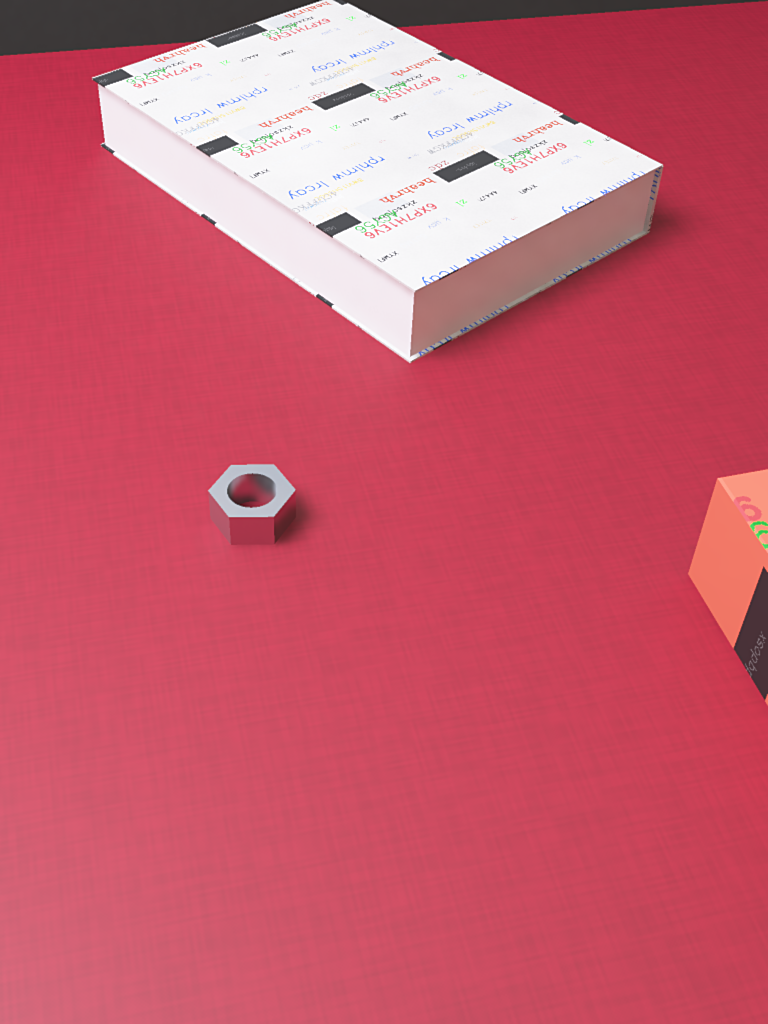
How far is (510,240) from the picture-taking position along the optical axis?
0.51 metres

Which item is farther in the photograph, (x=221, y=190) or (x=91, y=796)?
(x=221, y=190)

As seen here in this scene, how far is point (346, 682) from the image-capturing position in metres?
0.40

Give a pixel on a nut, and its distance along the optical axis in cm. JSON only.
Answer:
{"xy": [251, 489], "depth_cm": 44.7}

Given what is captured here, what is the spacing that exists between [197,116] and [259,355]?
0.447 ft

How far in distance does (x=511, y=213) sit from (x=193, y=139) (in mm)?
145

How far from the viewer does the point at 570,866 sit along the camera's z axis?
354 mm

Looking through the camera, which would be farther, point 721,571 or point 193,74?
point 193,74

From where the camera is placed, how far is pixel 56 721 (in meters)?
0.38

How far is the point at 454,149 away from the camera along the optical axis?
562 mm

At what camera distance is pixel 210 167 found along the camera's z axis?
1.829ft

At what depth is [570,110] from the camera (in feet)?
2.18

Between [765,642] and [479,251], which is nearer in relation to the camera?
[765,642]

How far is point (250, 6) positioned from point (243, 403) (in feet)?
1.57

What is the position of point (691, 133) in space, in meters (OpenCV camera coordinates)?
(0.157, -0.193, 0.653)

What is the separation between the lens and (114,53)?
691 mm

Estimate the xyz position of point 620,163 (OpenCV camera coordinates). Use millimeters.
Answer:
(103, -152, 559)

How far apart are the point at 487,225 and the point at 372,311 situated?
2.31 inches
